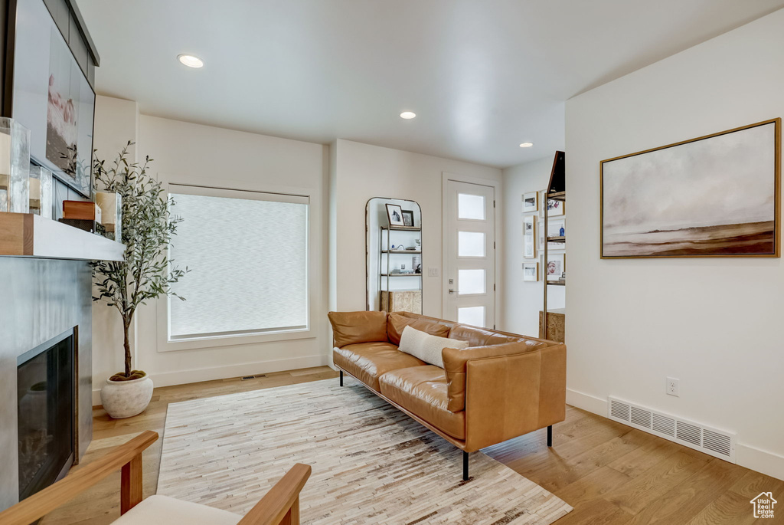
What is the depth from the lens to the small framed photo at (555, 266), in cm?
479.7
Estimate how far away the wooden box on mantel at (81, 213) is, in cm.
186.8
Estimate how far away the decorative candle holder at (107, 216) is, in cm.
235.5
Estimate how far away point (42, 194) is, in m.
1.18
